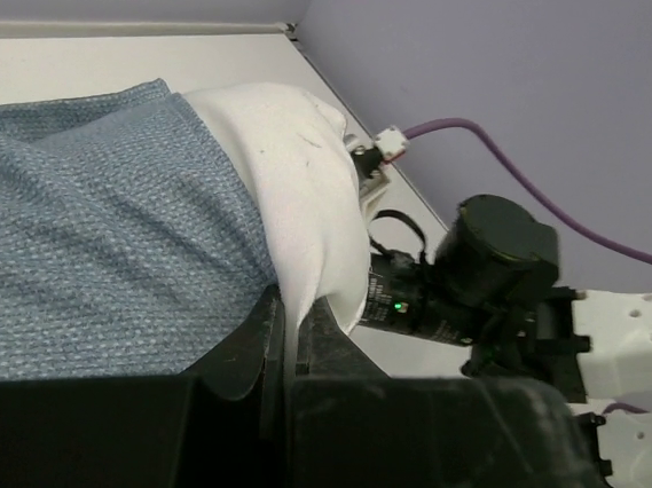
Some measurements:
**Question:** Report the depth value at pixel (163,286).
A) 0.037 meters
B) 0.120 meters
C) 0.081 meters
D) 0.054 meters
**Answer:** B) 0.120 meters

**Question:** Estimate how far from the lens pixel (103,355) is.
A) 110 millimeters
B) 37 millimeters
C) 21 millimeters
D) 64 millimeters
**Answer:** A) 110 millimeters

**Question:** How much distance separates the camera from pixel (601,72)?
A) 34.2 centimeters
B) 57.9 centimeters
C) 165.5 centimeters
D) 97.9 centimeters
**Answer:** B) 57.9 centimeters

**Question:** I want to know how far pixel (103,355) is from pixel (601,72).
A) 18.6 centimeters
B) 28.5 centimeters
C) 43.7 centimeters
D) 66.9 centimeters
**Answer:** D) 66.9 centimeters

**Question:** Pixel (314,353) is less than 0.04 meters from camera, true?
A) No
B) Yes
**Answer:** A) No

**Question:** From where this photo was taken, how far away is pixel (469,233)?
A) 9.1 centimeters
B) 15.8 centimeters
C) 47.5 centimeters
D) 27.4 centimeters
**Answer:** D) 27.4 centimeters

